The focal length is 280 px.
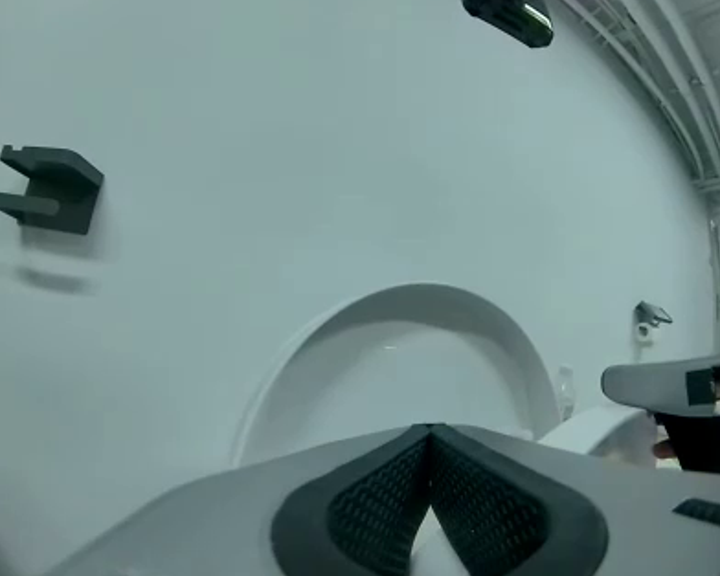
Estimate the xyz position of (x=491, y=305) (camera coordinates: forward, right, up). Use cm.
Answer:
(26.2, 13.3, -1.8)

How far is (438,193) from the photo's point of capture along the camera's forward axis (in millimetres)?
531

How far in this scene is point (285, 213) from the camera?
1.486 ft

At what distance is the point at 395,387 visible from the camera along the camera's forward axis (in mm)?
237

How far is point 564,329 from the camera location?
0.618 meters

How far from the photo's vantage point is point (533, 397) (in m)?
0.273

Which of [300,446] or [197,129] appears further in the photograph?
[197,129]

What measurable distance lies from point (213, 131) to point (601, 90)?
156.6 cm

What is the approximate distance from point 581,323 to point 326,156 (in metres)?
0.797

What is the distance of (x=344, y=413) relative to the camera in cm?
21.6

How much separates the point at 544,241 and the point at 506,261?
0.543ft

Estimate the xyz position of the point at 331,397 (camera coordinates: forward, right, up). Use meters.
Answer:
(0.215, -0.024, -0.086)

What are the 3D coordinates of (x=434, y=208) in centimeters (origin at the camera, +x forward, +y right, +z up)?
(52.7, 14.4, 16.1)

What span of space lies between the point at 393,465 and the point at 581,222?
93.3cm

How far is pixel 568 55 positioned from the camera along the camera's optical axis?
0.772 metres

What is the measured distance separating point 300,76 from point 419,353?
0.542 meters

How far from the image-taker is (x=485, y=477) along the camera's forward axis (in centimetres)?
6.5

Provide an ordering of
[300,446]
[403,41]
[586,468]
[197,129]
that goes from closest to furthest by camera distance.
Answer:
[586,468] → [300,446] → [197,129] → [403,41]

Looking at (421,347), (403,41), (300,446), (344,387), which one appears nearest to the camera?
(300,446)

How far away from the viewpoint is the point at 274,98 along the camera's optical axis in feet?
1.491

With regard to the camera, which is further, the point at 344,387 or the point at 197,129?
the point at 197,129

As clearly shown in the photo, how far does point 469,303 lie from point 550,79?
3.395ft

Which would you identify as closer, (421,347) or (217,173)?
(421,347)
